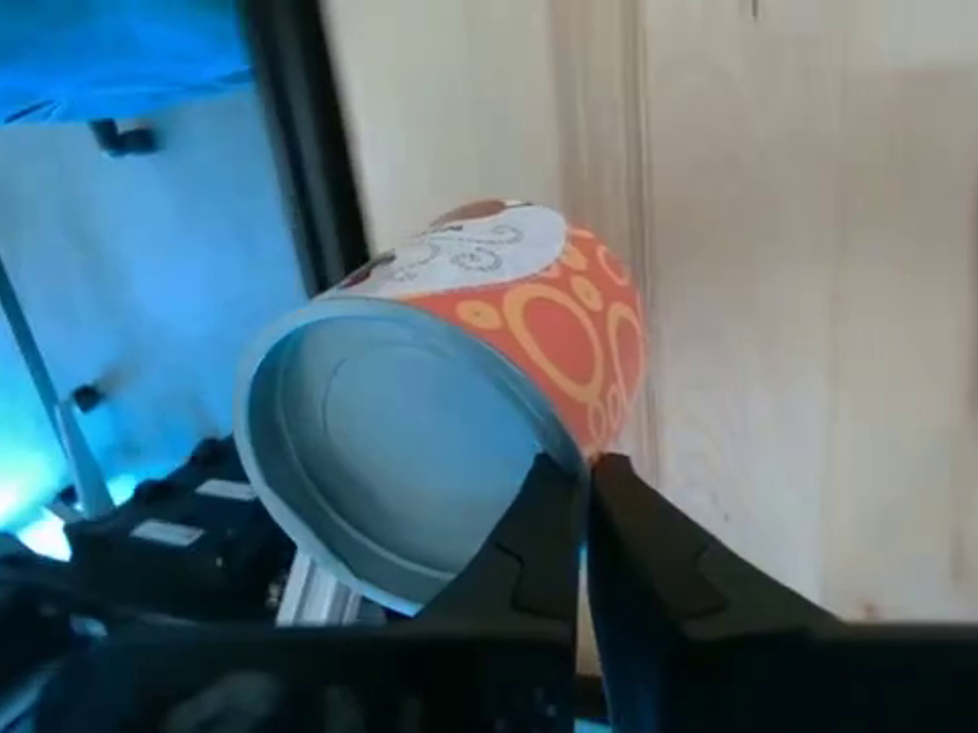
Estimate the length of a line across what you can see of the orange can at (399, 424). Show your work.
True size ≈ 7.9 cm
Endpoints: (277, 521), (612, 255)
Size in the image = √((612 - 277)² + (521 - 255)²) = 428 px
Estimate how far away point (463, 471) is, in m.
0.12
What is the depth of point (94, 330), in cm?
137.2
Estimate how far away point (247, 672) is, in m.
0.03
